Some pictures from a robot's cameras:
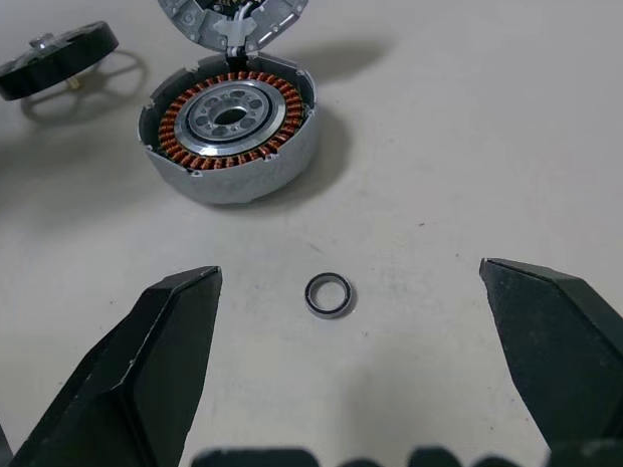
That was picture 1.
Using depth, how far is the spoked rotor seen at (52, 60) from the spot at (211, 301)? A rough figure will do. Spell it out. twenty-two centimetres
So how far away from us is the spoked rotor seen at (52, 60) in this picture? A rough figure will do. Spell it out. twenty-three centimetres
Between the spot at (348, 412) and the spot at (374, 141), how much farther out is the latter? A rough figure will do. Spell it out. eight centimetres
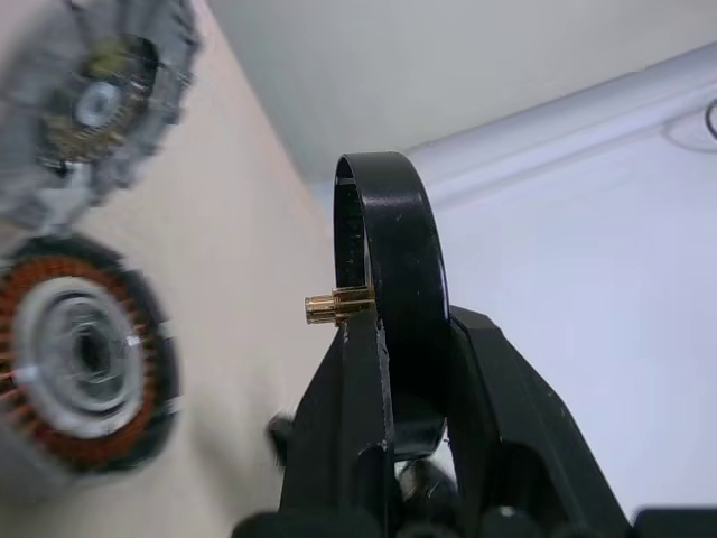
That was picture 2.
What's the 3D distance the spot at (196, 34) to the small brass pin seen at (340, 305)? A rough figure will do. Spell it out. eleven centimetres
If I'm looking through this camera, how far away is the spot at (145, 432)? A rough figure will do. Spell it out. seventeen centimetres
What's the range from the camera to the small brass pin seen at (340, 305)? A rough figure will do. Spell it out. eleven centimetres
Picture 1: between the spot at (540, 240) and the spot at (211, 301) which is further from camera the spot at (540, 240)
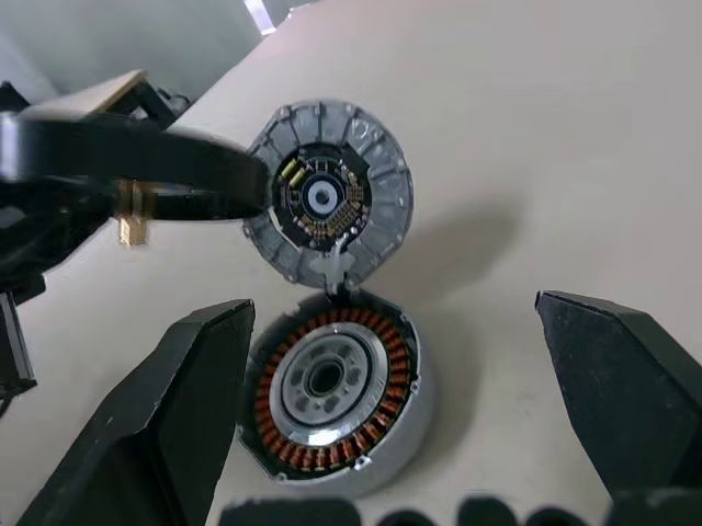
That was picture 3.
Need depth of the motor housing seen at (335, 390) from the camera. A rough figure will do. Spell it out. eighteen centimetres
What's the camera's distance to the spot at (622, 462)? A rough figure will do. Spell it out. seven centimetres
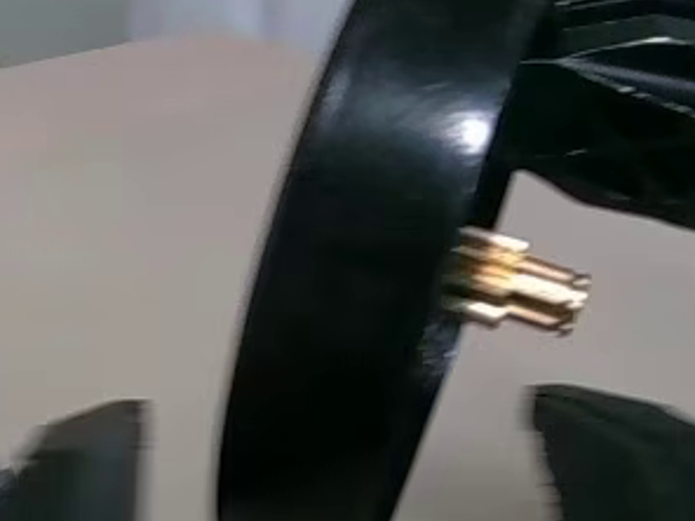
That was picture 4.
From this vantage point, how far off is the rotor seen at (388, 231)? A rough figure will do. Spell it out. nine centimetres
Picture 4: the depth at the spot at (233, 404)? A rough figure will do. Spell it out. ten centimetres
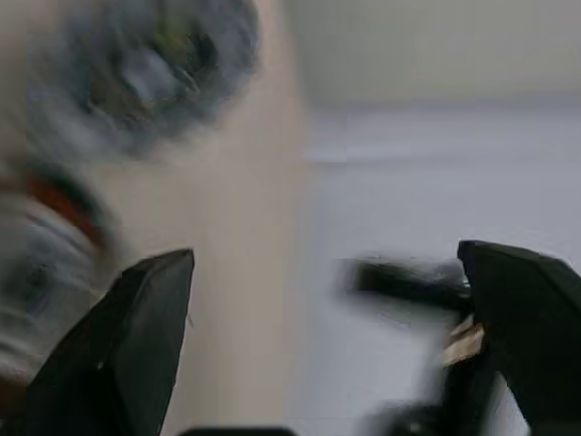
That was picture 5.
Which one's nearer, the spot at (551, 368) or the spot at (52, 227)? the spot at (551, 368)
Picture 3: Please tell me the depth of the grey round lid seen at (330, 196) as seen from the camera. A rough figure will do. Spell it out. twenty-one centimetres
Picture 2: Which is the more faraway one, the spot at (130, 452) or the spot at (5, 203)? the spot at (130, 452)
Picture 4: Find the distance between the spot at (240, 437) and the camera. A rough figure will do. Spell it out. ten centimetres
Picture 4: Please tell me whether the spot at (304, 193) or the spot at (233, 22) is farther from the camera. the spot at (233, 22)
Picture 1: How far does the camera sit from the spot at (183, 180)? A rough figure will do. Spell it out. nineteen centimetres
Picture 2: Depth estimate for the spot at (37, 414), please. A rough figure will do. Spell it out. thirteen centimetres
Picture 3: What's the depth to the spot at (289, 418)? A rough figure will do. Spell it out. eighteen centimetres
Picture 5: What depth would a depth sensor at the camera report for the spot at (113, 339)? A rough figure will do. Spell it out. six centimetres
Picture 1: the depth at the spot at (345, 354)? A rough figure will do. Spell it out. sixteen centimetres
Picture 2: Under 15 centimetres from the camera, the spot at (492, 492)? yes
